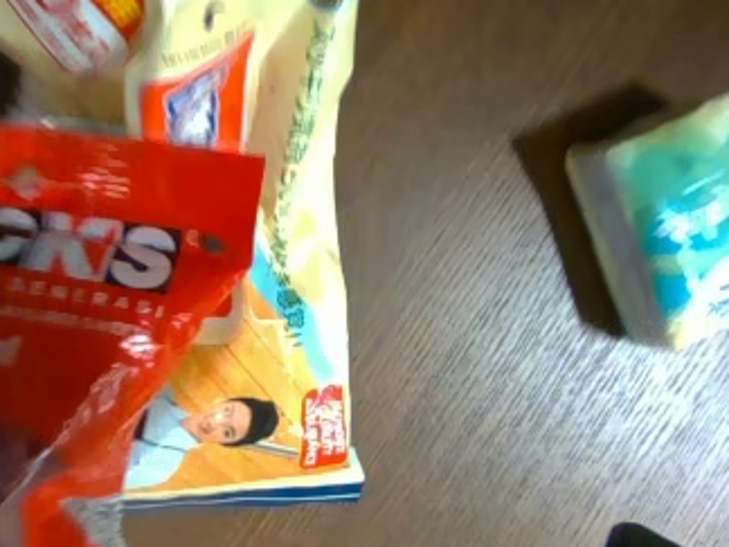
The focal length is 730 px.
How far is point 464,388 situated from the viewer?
0.269 m

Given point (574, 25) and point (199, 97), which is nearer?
point (199, 97)

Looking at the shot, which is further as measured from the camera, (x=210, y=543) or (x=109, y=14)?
(x=210, y=543)

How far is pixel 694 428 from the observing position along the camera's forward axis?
0.299 m

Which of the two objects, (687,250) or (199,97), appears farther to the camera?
(687,250)

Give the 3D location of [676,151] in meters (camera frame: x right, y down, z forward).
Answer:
(0.097, -0.038, 0.250)

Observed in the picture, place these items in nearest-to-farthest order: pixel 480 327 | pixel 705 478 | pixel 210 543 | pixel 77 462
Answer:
pixel 77 462
pixel 210 543
pixel 480 327
pixel 705 478

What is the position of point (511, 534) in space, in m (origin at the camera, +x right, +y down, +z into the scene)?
(0.053, 0.097, 0.279)

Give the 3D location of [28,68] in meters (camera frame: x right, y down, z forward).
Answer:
(-0.087, -0.054, 0.180)

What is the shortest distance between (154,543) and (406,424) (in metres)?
0.097

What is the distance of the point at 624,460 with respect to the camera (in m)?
0.291

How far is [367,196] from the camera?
0.832ft

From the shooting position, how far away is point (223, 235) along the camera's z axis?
0.175 meters

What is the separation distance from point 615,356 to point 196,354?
0.530ft

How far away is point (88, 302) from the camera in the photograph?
158 millimetres

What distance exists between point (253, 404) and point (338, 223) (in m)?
0.070

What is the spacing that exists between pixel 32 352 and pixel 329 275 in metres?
0.100

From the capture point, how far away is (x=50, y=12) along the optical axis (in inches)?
6.43

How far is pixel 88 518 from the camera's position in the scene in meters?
0.180

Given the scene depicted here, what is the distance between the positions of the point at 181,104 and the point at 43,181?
3.8cm

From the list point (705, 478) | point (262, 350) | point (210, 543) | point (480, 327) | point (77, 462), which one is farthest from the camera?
point (705, 478)

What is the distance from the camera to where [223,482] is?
22.5 centimetres

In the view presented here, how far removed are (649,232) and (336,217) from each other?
10.0 centimetres
